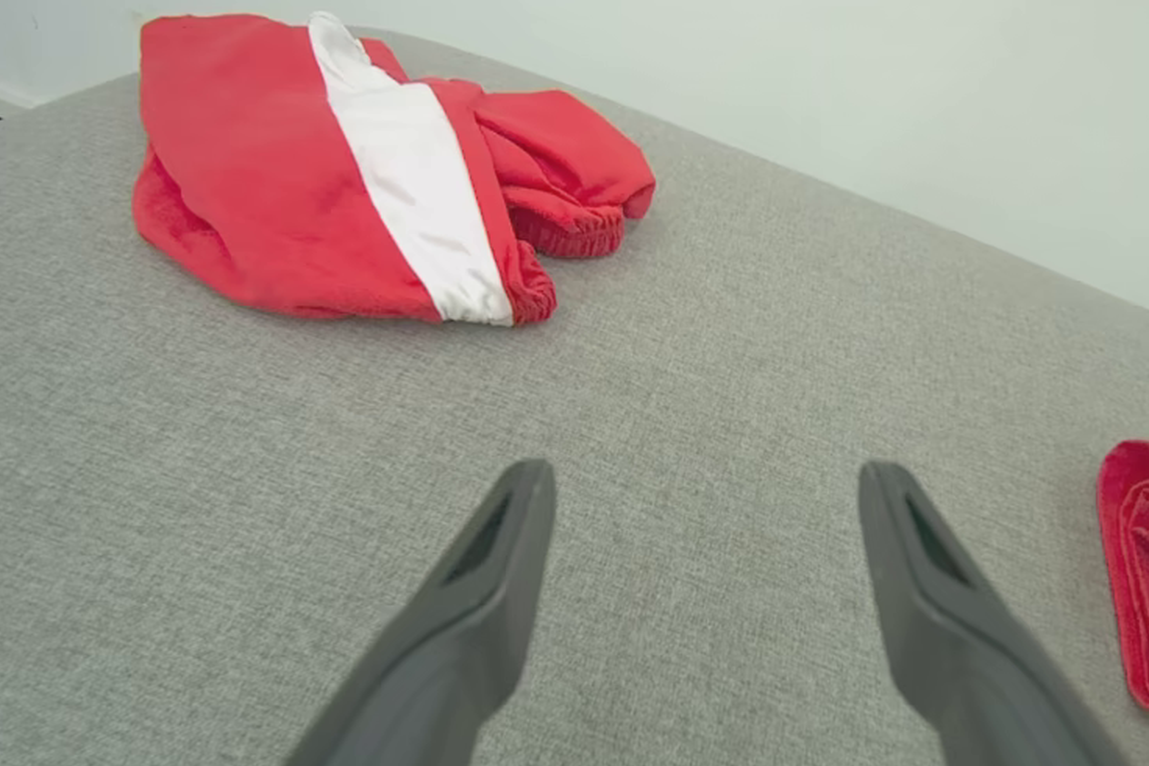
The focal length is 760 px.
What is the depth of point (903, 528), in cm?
9.0
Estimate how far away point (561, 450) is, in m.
0.24
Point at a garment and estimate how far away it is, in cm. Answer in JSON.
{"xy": [358, 192], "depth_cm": 25.6}
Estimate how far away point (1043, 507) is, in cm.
28.9
